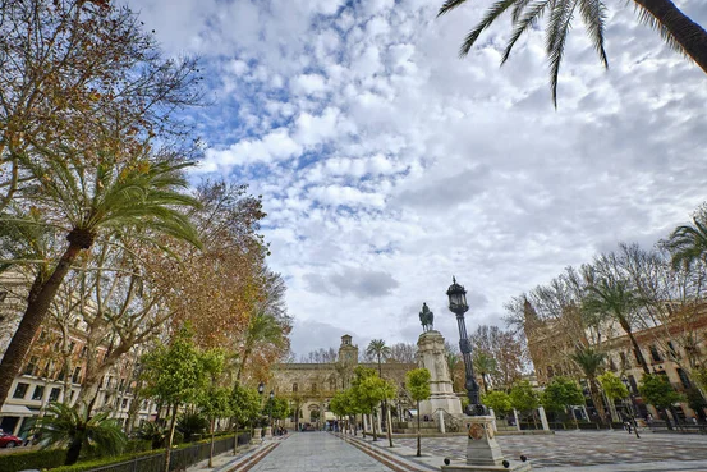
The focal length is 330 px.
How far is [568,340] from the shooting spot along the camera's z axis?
34.9 m

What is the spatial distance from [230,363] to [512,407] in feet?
85.0

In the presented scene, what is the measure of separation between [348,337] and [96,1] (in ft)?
215

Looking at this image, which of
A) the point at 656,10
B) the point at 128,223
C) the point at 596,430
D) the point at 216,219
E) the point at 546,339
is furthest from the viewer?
the point at 546,339

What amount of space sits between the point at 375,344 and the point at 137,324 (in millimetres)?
46089

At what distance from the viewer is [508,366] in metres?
40.3

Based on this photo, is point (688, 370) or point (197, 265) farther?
point (688, 370)

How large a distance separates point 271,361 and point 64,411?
1810 cm

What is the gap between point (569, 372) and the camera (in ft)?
135

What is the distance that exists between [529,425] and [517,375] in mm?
5320

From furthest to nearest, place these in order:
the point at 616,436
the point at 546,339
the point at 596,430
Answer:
the point at 546,339 > the point at 596,430 > the point at 616,436

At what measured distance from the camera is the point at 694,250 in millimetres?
20514

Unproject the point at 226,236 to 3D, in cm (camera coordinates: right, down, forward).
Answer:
(-526, 1, 1358)

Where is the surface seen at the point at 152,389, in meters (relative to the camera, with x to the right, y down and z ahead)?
(-6.15, 4.68, 9.96)

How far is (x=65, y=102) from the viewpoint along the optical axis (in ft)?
20.6

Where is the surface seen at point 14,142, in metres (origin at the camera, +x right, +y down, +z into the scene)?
(-6.34, -1.74, 6.02)

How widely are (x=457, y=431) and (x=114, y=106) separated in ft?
106

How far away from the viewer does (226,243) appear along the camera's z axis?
13516 mm

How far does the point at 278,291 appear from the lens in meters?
25.2

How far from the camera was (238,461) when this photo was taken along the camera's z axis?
16299mm

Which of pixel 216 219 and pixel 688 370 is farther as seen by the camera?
pixel 688 370

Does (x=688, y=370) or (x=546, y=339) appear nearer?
(x=688, y=370)

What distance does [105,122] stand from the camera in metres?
7.20
